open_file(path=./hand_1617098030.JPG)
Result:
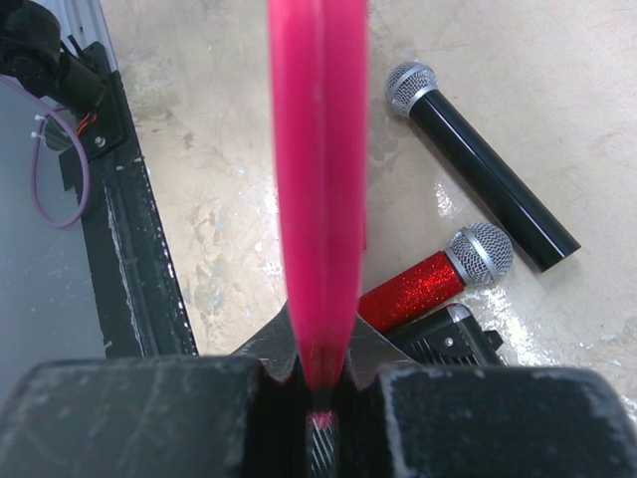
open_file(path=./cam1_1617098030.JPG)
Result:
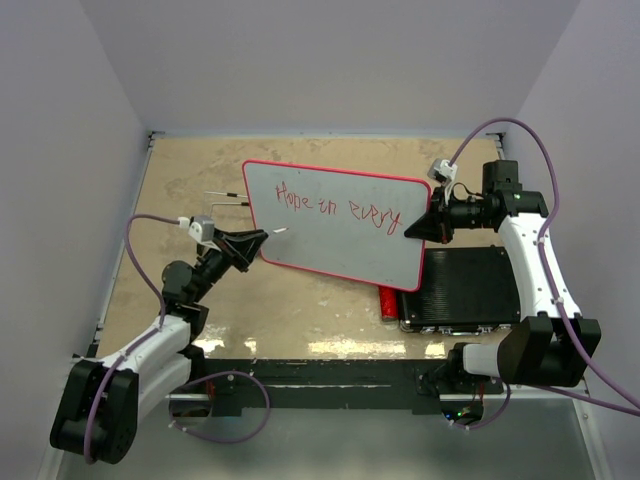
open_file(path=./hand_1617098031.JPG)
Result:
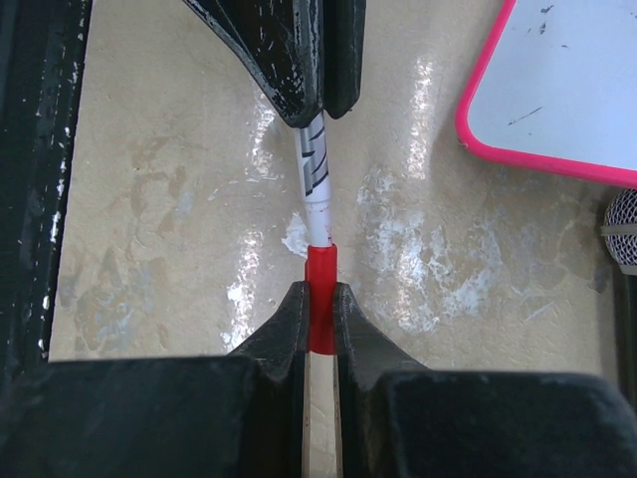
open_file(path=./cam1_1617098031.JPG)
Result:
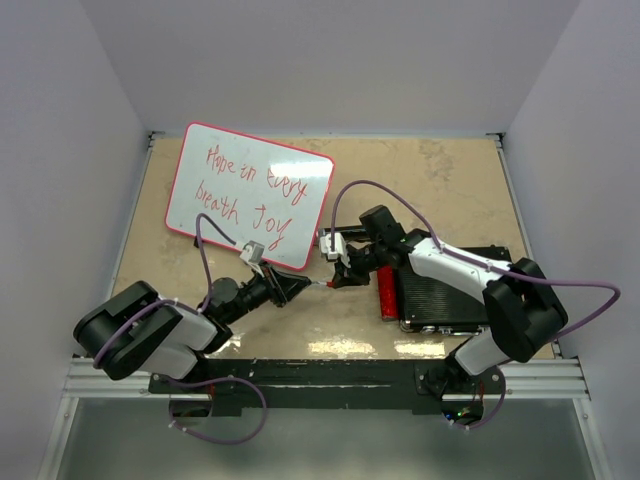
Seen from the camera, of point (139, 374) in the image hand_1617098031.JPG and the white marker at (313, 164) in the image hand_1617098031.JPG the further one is the white marker at (313, 164) in the image hand_1617098031.JPG.
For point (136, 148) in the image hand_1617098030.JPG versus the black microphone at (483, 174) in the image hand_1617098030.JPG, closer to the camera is the black microphone at (483, 174) in the image hand_1617098030.JPG.
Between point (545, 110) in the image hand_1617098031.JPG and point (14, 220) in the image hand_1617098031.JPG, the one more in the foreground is point (545, 110) in the image hand_1617098031.JPG.
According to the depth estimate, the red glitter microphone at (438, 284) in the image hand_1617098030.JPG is 316 mm from the camera.
